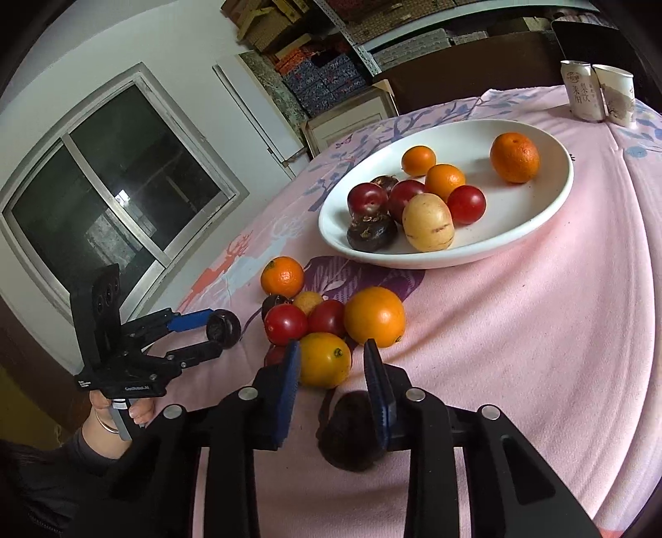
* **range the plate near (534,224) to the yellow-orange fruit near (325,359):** 143 millimeters
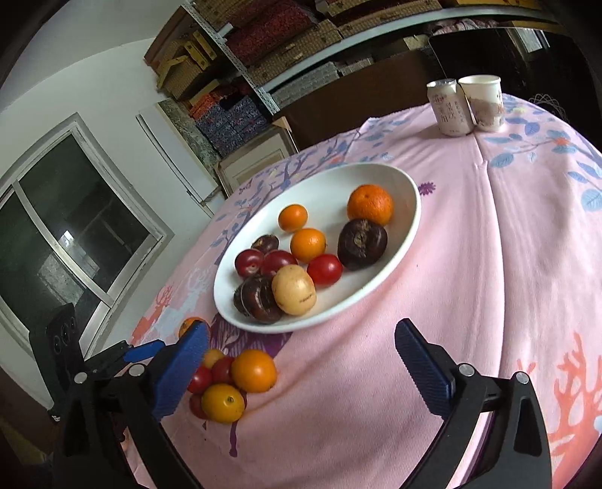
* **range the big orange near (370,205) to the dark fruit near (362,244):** 40 millimeters
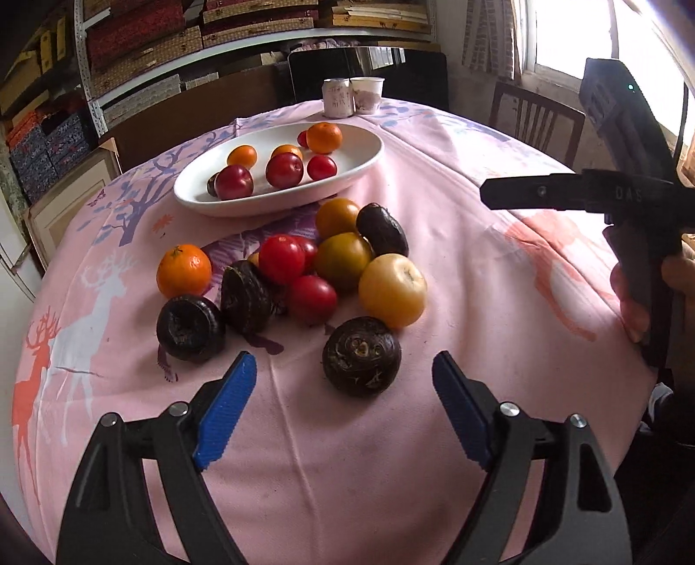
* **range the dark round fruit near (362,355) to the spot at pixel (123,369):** 178 millimeters
